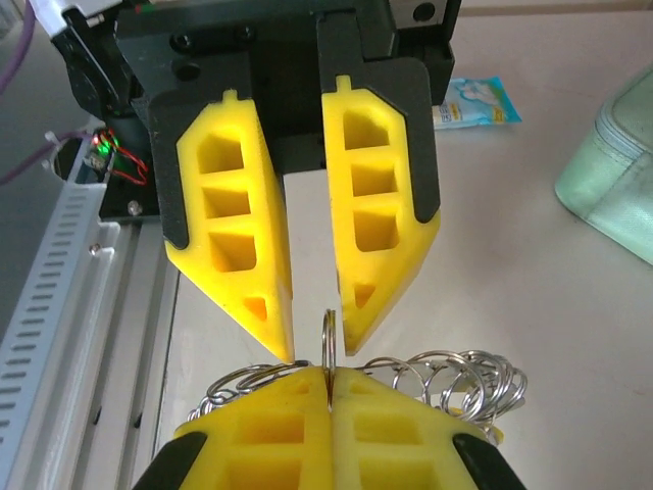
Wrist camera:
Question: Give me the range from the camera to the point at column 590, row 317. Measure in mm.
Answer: Looks like 324 millimetres.

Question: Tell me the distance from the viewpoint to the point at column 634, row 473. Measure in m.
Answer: The point at column 634, row 473 sits about 0.262 metres away.

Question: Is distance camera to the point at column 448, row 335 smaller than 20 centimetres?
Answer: No

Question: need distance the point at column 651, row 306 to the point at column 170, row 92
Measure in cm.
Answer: I get 39.6 centimetres.

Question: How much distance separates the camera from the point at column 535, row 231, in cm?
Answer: About 37.3 centimetres from the camera.

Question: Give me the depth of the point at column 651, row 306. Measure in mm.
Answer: The point at column 651, row 306 sits about 330 millimetres away.

